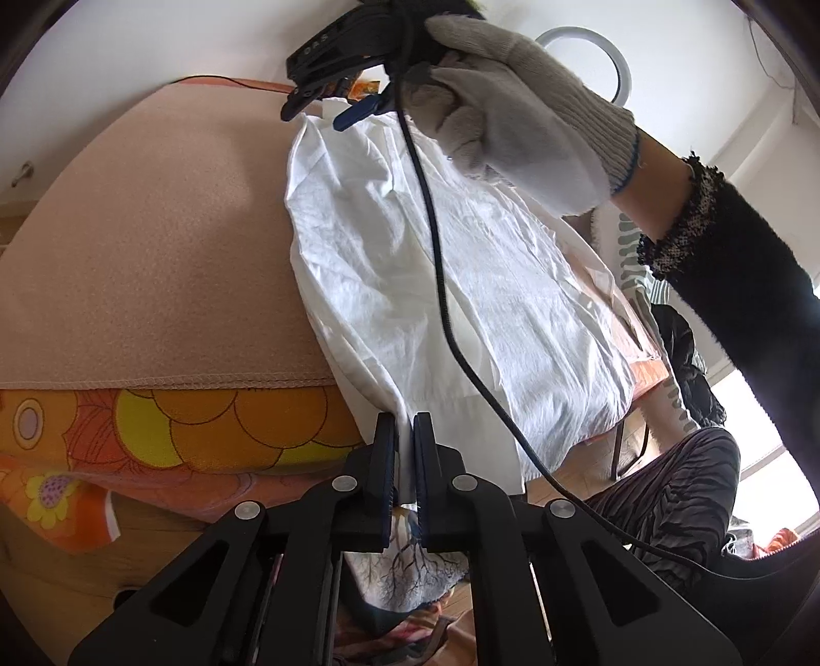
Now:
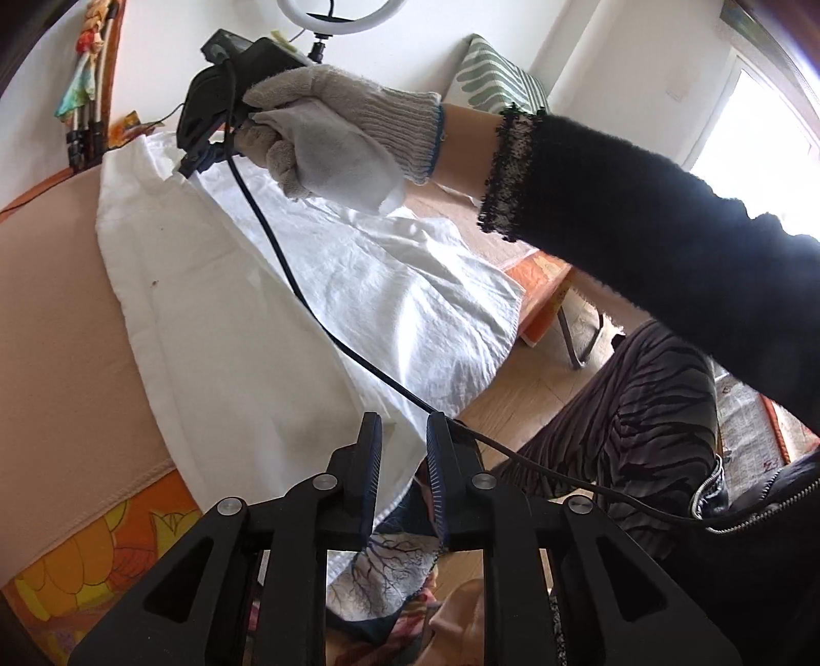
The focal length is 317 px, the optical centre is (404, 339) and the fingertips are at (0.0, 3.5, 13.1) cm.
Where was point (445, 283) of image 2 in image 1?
[604, 350]
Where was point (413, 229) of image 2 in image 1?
[589, 305]
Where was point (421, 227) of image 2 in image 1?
[594, 306]
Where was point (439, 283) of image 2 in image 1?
[602, 349]
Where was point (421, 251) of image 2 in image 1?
[594, 322]
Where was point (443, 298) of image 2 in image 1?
[603, 361]
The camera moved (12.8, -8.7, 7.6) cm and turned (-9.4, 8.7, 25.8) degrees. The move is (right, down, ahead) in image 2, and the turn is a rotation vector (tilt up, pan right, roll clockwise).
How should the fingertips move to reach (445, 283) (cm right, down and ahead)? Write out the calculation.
Same point in image 1: (604, 350)
Lens distortion: too large to triangulate
Estimated depth ~ 27.9 cm
Right of the camera ~ 3.6 cm
Down from the camera ~ -5.1 cm
Offset = (right, down, depth) - fingertips = (3.6, -5.1, 27.9) - (0.0, 3.5, 13.1) = (3.6, -8.6, 14.8) cm
Would closing now pinch that exact spot? no
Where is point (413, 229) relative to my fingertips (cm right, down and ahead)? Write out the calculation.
Same point in image 1: (589, 305)
Lens distortion: too large to triangulate
Estimated depth ~ 31.6 cm
Right of the camera ~ 0.9 cm
Down from the camera ~ -11.5 cm
Offset = (right, down, depth) - fingertips = (0.9, -11.5, 31.6) - (0.0, 3.5, 13.1) = (0.9, -15.0, 18.5) cm
Would closing now pinch that exact spot? no
